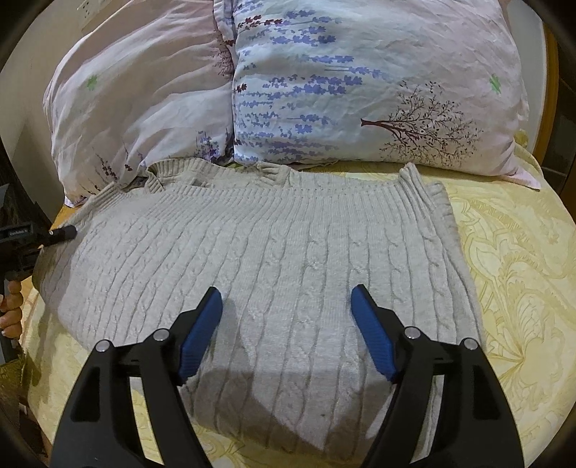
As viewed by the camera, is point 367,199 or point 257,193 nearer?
point 367,199

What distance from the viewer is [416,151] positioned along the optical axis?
197 millimetres

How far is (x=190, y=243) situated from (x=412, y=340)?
156mm

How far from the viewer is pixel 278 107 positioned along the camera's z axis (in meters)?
0.199

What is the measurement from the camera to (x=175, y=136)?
23.9 centimetres

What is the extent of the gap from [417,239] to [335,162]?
14.4 cm

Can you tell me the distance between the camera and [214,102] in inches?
9.12

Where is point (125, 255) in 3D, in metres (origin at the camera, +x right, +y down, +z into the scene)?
(-0.140, 0.017, 0.154)

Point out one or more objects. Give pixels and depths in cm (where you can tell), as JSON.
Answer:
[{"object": "yellow bedspread", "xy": [522, 288]}, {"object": "grey sweater", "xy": [266, 274], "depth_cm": 13.3}]

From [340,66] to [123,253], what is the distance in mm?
260

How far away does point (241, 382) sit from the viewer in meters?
0.089

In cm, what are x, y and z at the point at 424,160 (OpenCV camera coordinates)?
(15.6, -8.5, 20.7)

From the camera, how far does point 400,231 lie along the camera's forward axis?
14.1 cm

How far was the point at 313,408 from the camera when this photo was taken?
7.8 centimetres

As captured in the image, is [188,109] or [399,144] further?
[188,109]

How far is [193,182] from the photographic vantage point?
9.73 inches

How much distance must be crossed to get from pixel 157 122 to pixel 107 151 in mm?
120
